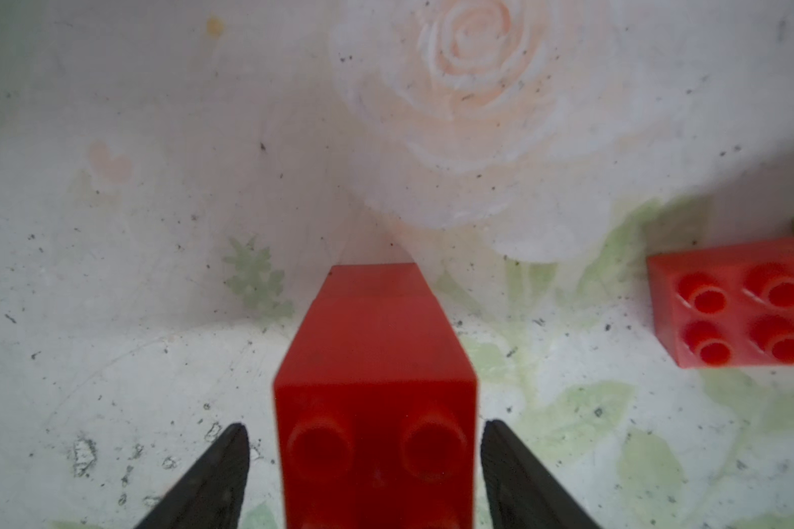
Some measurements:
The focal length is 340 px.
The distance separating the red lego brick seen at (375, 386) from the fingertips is 55 millimeters.
